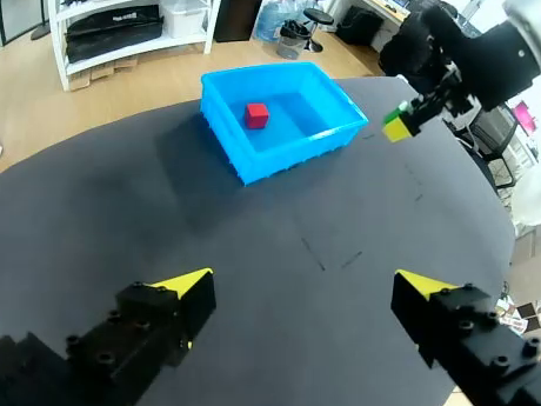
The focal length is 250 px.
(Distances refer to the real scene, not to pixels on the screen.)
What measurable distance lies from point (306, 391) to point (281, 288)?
13.4 cm

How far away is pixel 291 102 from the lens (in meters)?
0.439

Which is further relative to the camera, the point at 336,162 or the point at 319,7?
the point at 319,7

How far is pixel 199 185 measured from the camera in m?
0.318

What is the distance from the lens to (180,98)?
4.381ft

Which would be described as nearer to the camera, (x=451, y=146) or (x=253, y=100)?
(x=253, y=100)

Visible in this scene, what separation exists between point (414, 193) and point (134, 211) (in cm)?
47.6

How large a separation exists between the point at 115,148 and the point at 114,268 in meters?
0.171

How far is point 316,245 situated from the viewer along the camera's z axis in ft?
1.060

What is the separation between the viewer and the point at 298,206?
13.53 inches

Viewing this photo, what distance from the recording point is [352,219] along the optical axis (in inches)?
14.09

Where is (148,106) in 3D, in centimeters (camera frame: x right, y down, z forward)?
(-72.9, -53.8, 124.6)

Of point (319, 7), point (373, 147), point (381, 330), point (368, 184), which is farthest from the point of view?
point (319, 7)

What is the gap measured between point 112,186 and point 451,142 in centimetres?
84.0

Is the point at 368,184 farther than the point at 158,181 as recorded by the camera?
Yes

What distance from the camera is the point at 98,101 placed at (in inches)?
45.67

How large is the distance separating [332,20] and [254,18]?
2.378 ft

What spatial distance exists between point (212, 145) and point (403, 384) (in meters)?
0.454

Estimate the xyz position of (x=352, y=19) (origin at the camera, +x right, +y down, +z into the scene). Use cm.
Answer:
(84.9, -203.8, 208.6)

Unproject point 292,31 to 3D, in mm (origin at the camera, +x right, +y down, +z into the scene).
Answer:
(133, -1359, 1622)

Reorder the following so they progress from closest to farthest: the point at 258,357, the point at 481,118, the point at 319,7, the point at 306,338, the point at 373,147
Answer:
1. the point at 258,357
2. the point at 306,338
3. the point at 373,147
4. the point at 481,118
5. the point at 319,7

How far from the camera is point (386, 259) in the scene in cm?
34.0

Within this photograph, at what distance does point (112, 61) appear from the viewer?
1.255 metres
